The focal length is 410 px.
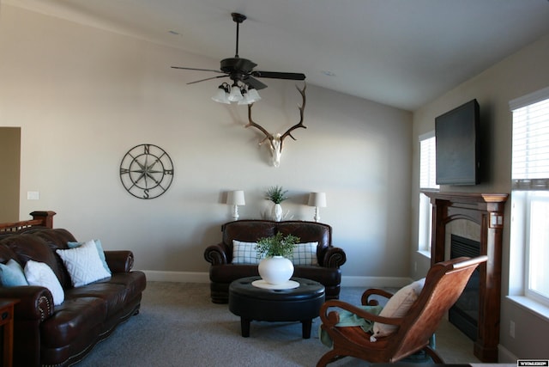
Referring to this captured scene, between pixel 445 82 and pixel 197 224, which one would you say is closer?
pixel 445 82

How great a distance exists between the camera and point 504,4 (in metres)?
2.50

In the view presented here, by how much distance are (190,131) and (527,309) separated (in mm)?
4617

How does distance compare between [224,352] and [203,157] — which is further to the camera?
[203,157]

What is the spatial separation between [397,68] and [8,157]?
6946 millimetres

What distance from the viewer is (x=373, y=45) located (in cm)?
373

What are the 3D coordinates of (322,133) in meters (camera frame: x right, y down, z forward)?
(0.70, -0.72, 5.93)

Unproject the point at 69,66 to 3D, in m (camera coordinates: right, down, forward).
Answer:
(-3.05, -1.73, 6.04)

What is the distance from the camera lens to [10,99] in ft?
19.9

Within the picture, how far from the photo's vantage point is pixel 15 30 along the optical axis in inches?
237

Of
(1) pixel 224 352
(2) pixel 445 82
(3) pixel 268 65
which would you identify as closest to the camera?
(1) pixel 224 352

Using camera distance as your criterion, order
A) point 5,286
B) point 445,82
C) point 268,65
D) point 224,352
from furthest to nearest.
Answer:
point 268,65 → point 445,82 → point 224,352 → point 5,286

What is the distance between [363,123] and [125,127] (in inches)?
137

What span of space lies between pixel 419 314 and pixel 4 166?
25.0ft

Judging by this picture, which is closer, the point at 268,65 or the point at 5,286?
the point at 5,286

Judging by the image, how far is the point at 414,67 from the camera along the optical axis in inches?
158

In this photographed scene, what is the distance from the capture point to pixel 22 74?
606 centimetres

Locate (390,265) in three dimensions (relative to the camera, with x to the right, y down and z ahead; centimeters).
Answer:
(168, 118, 589)

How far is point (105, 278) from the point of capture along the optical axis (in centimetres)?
400

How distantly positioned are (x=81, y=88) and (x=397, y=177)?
4823mm

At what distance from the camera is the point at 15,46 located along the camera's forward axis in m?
6.04

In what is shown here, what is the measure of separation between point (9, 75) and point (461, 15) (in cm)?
619

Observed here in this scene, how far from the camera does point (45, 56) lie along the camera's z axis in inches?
238
